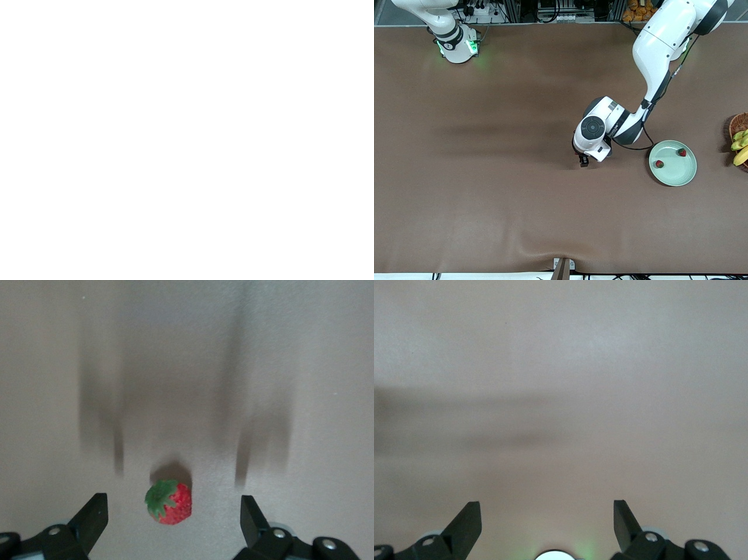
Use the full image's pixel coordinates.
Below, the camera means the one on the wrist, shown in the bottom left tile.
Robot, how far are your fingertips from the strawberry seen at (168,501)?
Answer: 0.7 in.
